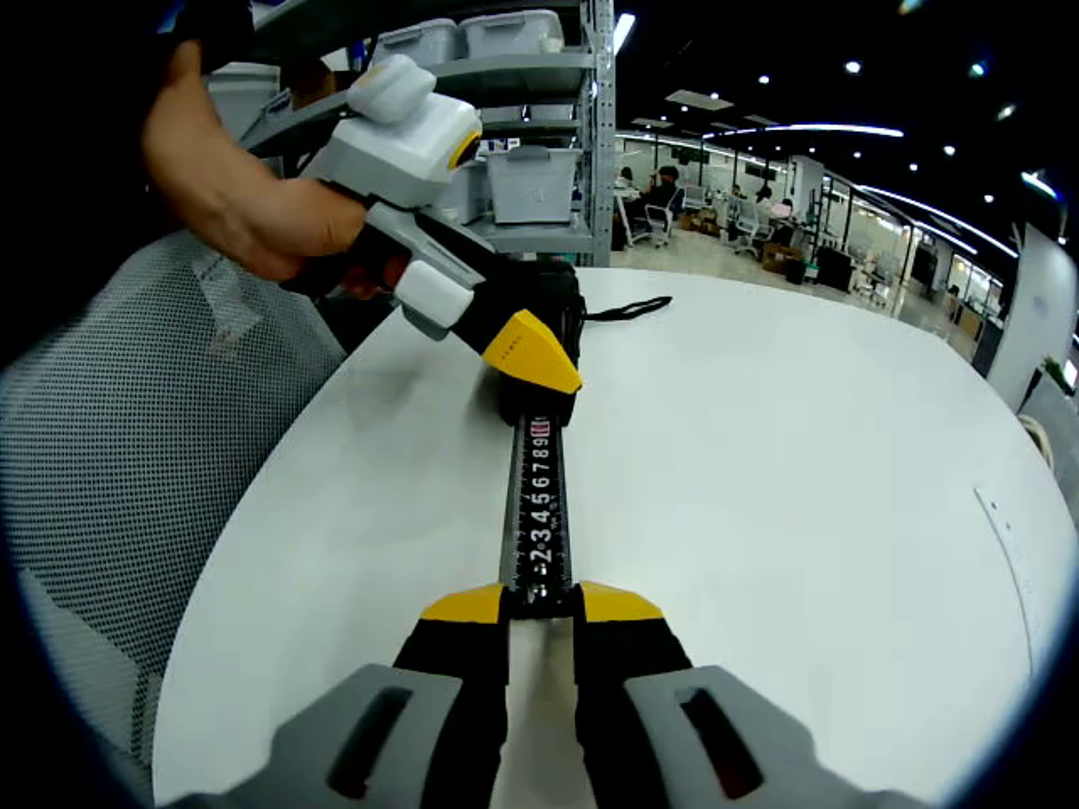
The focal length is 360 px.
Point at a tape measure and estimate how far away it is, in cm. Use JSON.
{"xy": [536, 573], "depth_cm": 11.9}
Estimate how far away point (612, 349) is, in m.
0.28
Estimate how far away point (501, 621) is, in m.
0.08
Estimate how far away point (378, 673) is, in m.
0.05
